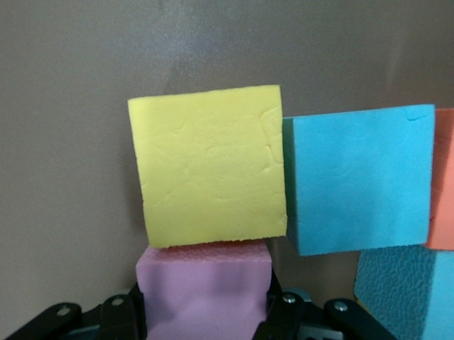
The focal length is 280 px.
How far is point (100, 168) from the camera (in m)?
0.168
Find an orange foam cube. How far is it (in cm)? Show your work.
Pixel: (443, 184)
Endpoints: (439, 109), (439, 249)
Size in the image = 249 - 109 = 140 px
True size ≈ 6.1 cm
Distance = focal length * true size / size in the image = 280 * 6.1 / 140 = 12.2 cm
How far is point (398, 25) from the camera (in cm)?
16.2
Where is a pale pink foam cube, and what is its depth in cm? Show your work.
Pixel: (204, 287)
Endpoints: (144, 296), (268, 289)
Size in the image = sqrt((268 - 144)^2 + (296 - 289)^2) = 124 px
True size ≈ 5.3 cm
Distance = focal length * true size / size in the image = 280 * 5.3 / 124 = 12.0 cm
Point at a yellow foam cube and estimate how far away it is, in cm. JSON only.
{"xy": [209, 166], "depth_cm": 10.6}
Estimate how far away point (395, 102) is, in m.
0.170
